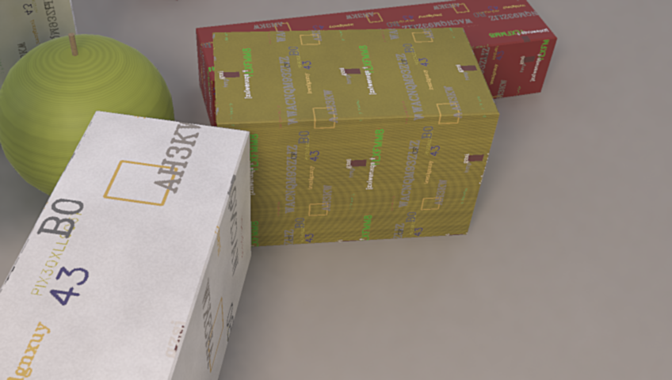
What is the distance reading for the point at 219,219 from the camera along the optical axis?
0.923 ft

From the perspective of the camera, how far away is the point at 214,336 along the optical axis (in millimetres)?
300

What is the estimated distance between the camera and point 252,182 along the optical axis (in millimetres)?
343

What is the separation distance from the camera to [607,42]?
0.512m

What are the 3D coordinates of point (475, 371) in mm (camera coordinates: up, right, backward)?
(-75, 57, -334)

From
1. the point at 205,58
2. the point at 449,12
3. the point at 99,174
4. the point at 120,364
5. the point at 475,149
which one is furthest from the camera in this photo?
the point at 449,12

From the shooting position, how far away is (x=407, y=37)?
0.367 m

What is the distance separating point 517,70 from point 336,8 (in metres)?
0.131

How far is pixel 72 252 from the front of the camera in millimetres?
266

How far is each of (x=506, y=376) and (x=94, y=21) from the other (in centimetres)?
32.3

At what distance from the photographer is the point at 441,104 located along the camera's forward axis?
1.098 feet

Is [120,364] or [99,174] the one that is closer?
[120,364]

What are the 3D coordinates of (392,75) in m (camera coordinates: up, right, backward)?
(0.049, 0.024, -0.346)

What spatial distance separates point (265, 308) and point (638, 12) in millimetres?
345

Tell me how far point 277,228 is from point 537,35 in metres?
0.187

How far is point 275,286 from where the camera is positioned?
0.358m

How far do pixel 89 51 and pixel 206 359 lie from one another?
0.484 ft

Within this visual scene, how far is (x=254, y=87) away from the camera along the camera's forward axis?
334 mm

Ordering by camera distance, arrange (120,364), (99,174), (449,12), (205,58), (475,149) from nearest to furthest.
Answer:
(120,364) < (99,174) < (475,149) < (205,58) < (449,12)

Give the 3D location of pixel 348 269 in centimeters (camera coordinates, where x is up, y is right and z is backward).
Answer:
(-3.6, 0.6, -36.7)

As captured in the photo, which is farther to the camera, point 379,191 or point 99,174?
point 379,191

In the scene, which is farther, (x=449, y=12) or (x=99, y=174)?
(x=449, y=12)

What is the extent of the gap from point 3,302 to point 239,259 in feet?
0.348
